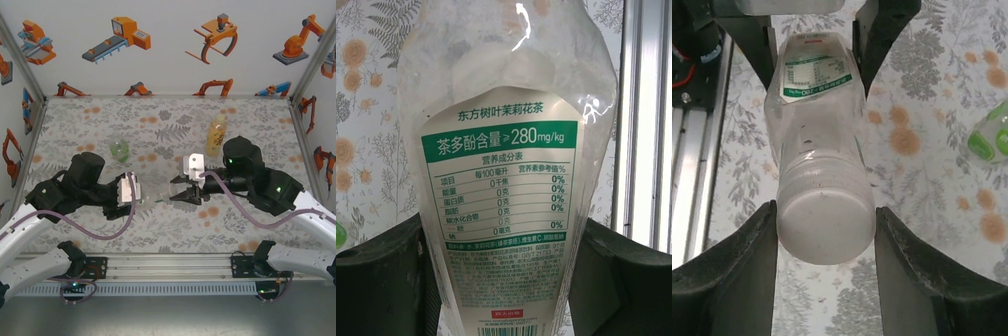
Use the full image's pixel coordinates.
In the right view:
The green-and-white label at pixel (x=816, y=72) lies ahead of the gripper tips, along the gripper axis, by 0.103 meters.
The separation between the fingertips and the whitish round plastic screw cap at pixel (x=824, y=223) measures 0.010 meters.
